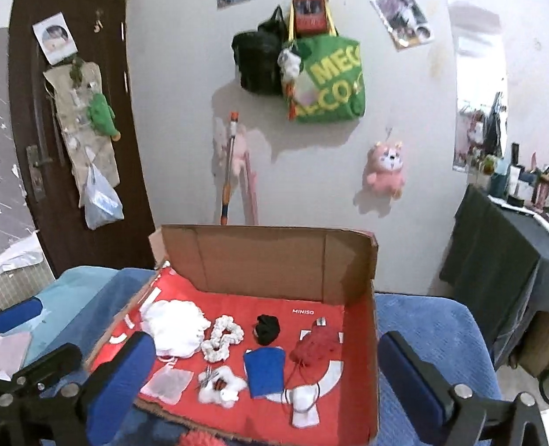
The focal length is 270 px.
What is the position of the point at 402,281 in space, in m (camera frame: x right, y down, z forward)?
(0.724, 0.312, 1.378)

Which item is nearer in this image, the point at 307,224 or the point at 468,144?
the point at 468,144

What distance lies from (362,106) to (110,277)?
1078 mm

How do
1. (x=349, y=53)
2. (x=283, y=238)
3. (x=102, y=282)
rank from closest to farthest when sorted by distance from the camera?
(x=283, y=238), (x=102, y=282), (x=349, y=53)

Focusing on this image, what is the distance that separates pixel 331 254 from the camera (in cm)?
39.5

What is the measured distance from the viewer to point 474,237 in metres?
0.952

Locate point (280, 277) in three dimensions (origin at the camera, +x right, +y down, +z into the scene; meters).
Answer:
(0.010, 0.088, 0.434)

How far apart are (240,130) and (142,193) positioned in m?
0.793

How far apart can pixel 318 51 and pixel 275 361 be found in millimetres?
1054

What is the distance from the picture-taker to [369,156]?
117.4 cm

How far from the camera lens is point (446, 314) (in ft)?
1.257

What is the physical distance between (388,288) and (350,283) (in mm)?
1178

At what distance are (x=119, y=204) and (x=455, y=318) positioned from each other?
1.385 m

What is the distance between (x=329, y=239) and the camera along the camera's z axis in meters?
0.388

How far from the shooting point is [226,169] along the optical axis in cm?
127.3

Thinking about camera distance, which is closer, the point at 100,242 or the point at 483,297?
the point at 483,297

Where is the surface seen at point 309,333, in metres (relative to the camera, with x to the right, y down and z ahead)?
(0.049, 0.151, 0.348)

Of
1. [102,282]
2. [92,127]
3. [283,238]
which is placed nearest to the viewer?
[283,238]

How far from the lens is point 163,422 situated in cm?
24.2

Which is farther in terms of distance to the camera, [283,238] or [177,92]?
[177,92]

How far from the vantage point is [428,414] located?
56 millimetres

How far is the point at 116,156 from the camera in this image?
1.320 meters

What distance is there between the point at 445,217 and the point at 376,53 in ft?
2.784
